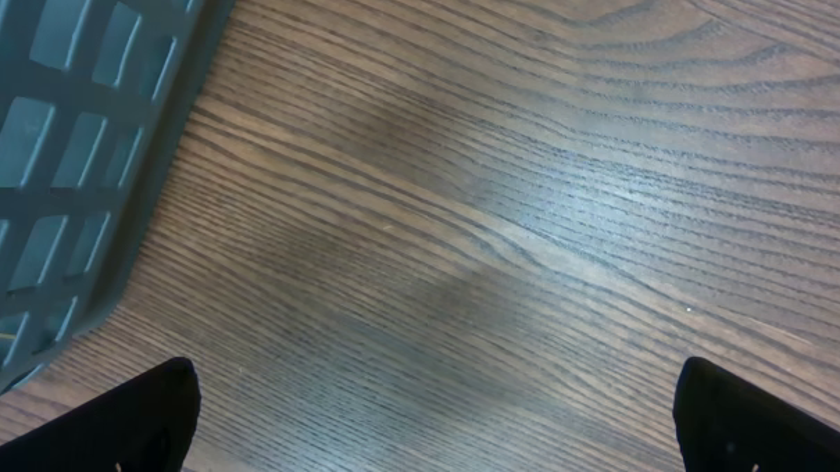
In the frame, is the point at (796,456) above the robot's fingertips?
No.
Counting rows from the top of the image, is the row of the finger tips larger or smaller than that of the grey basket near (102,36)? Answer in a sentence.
The row number is larger for the finger tips.
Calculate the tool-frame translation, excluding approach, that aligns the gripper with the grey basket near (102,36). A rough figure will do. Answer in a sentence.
The alignment correction needed for the grey basket near (102,36) in the gripper frame is 10 centimeters left and 6 centimeters up.
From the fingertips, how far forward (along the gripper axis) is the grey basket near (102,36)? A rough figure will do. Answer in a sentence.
In the gripper's forward direction, the gap from the tips to the grey basket near (102,36) measures 8 centimeters.
